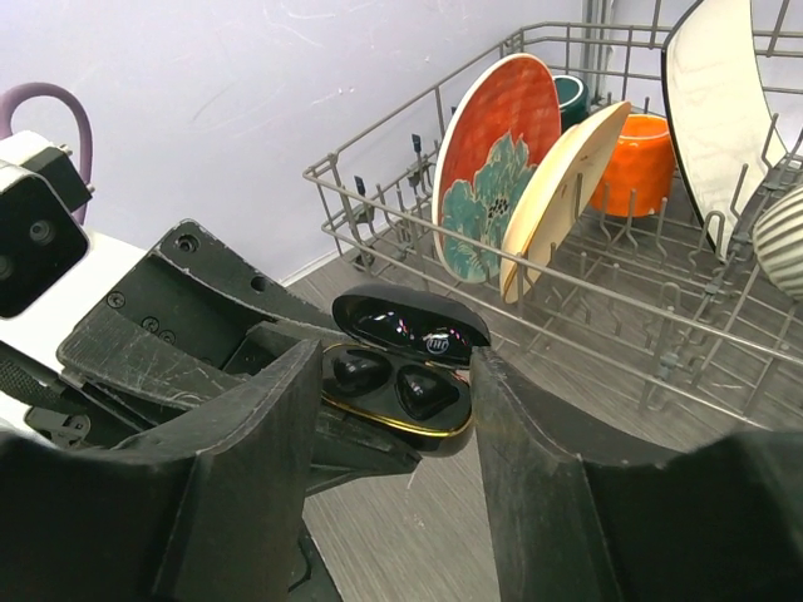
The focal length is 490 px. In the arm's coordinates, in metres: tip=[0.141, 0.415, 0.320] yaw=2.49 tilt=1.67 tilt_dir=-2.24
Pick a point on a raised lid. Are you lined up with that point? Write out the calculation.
Raised lid: pixel (408, 324)
Where the gripper would land if it went straight down: (394, 359)
Gap right in the image ≈ 0.007 m
Gap up in the image ≈ 0.006 m
Image right, in the arm's axes = (cos(yaw), sin(yaw)) = (cos(2.49), sin(2.49)) = (-0.795, 0.606)
Image up, in the arm's axes = (-sin(yaw), cos(yaw)) = (-0.606, -0.795)
Move = gap right × image right + gap up × image up = 0.007 × (-0.795, 0.606) + 0.006 × (-0.606, -0.795) = (-0.009, -0.001) m
Target = tip + move = (0.141, 0.415) + (-0.009, -0.001) = (0.132, 0.414) m
Distance to move = √((-0.009)² + (-0.001)²) = 0.009 m
Lined up (within 0.02 m)? 0.009 < 0.02, so yes
